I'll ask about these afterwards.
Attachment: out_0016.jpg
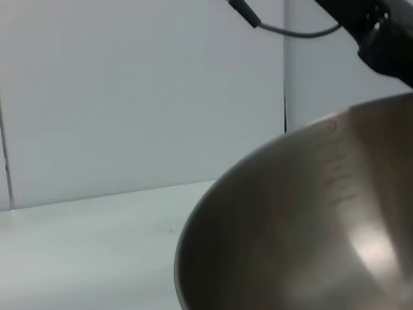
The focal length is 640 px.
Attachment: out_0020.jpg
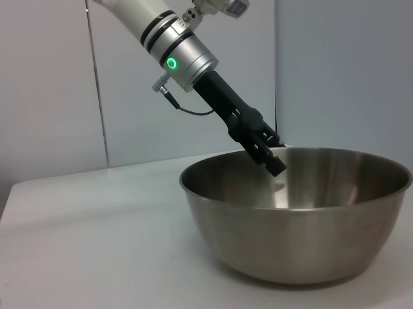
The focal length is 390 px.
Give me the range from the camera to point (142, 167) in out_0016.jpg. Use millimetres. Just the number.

886

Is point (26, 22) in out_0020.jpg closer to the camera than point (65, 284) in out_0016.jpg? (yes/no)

No

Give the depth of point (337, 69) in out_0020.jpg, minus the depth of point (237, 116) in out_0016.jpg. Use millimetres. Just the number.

-176

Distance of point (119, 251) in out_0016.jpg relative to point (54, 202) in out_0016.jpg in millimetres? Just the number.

233

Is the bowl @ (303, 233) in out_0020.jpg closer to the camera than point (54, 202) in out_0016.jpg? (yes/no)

Yes

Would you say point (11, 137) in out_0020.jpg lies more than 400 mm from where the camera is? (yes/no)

Yes

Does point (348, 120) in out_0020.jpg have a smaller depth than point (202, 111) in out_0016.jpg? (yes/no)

Yes

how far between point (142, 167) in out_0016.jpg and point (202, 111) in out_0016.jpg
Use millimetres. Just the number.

116

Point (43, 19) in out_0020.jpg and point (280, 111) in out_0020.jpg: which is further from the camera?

point (280, 111) in out_0020.jpg

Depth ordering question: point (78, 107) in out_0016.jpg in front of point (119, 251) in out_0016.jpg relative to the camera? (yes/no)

No

